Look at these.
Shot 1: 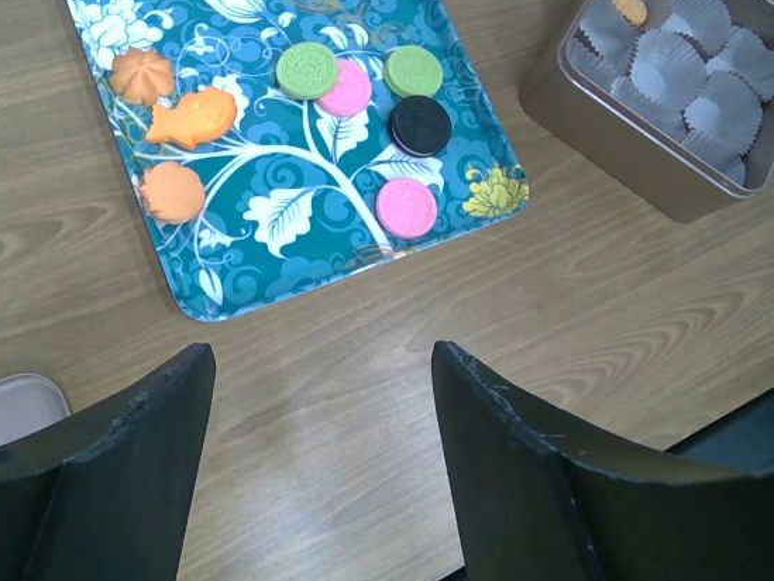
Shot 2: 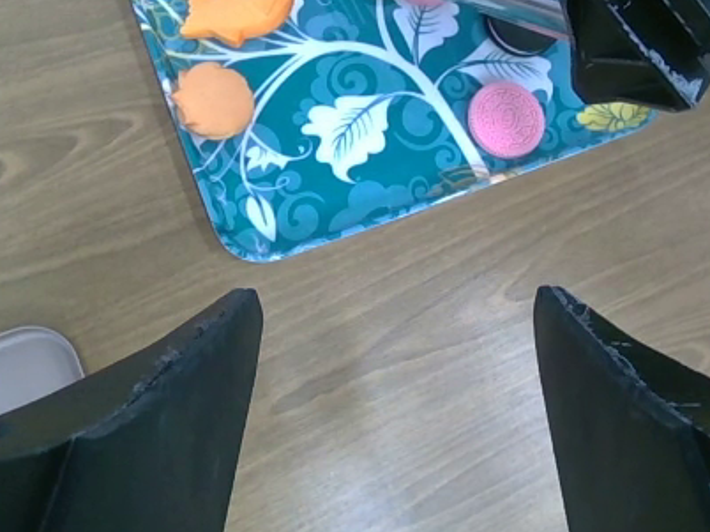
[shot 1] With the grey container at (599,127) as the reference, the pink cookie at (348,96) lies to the left in the picture.
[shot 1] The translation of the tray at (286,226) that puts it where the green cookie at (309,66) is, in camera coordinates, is 1cm to the right, 11cm up and 2cm forward.
